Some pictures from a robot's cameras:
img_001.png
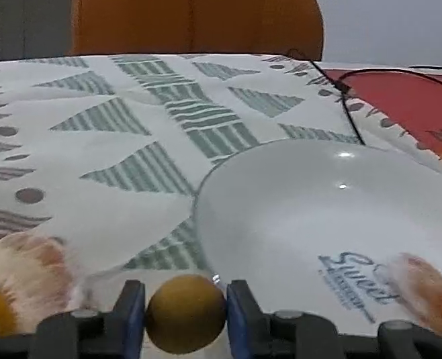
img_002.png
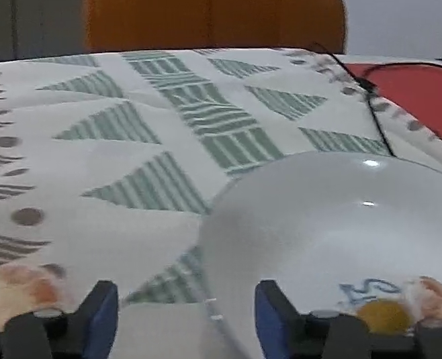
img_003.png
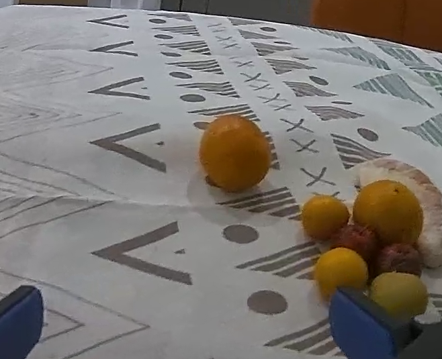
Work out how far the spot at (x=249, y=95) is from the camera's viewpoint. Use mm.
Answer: Estimated at 386 mm.
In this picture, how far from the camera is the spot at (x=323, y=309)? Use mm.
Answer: The depth is 218 mm.
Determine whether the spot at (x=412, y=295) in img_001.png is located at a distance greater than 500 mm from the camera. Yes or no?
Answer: no
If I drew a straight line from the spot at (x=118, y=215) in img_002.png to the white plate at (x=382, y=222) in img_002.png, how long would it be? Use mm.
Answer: My estimate is 160 mm.
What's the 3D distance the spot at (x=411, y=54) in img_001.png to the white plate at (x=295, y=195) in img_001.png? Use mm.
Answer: ~892 mm
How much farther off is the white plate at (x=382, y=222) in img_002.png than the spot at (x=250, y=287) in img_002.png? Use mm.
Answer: By about 69 mm.
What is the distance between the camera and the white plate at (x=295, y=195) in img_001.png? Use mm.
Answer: I'd estimate 319 mm.
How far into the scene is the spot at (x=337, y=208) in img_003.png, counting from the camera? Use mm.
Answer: 252 mm from the camera.
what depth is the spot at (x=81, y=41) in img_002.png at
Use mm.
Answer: 1649 mm, roughly.
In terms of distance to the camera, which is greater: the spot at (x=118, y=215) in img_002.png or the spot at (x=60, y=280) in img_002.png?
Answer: It would be the spot at (x=118, y=215) in img_002.png.
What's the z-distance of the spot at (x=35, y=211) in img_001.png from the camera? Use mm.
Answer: The depth is 285 mm.
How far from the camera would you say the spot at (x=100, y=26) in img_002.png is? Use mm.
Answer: About 648 mm.
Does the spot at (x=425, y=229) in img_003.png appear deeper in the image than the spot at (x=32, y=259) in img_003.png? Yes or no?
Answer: yes
